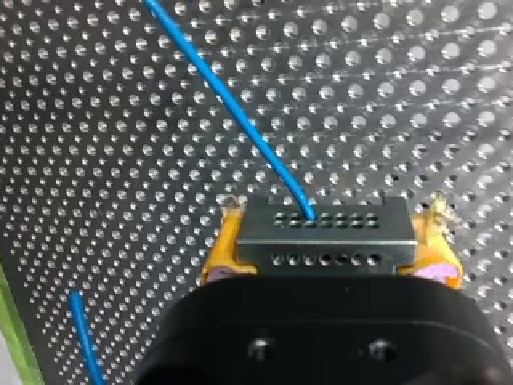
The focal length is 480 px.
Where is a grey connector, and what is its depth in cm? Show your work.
Pixel: (323, 230)
Edge pixels: (238, 235), (414, 235)
Apparent size = 414 - 238 = 176 px
Real size ≈ 4.3 cm
Distance = focal length · real size / apparent size = 480 · 4.3 / 176 = 11.7 cm
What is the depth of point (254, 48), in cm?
32.3
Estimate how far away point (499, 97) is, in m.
0.282
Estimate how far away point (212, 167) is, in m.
0.372
